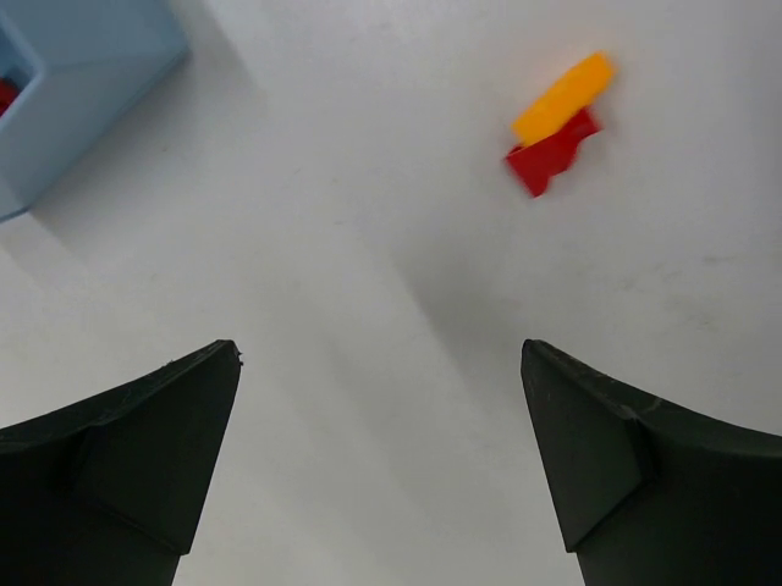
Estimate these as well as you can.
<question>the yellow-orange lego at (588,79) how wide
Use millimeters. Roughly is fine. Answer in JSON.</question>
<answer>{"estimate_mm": 11}</answer>
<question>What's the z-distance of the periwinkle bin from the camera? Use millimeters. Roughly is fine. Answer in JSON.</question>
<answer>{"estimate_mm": 149}</answer>
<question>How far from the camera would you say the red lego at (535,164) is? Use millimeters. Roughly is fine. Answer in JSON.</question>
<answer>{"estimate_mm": 168}</answer>
